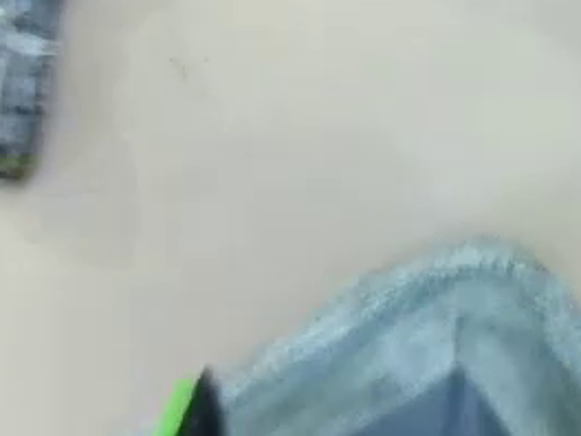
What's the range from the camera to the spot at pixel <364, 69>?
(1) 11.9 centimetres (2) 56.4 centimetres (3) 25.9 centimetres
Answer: 3
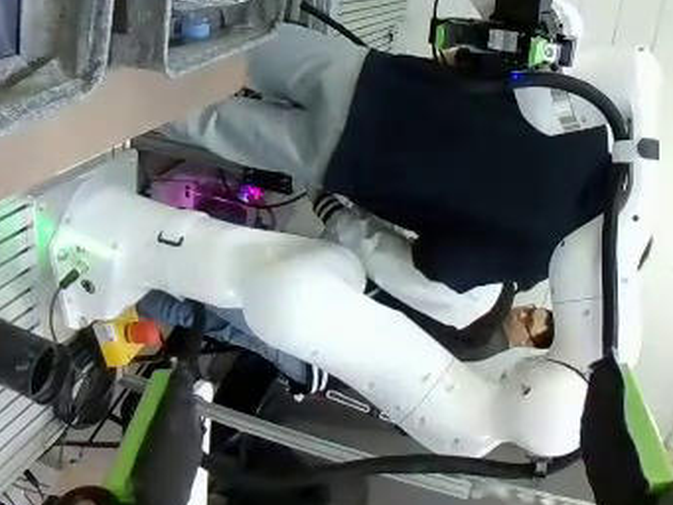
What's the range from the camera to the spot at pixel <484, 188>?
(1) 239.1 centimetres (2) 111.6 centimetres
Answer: 2
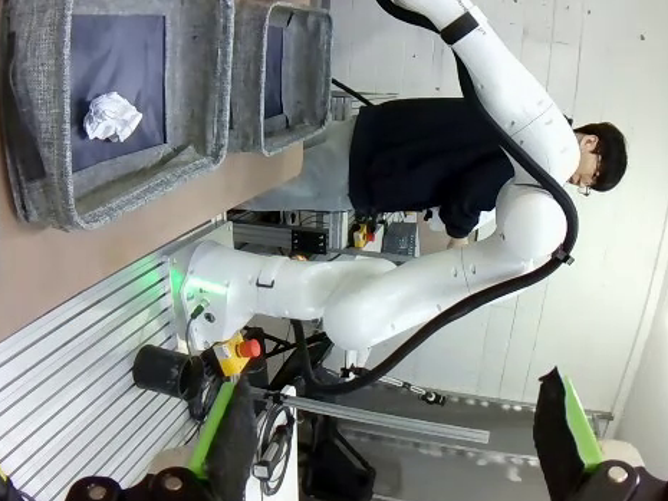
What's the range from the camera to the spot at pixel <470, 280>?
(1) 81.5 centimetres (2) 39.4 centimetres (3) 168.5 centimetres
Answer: 1
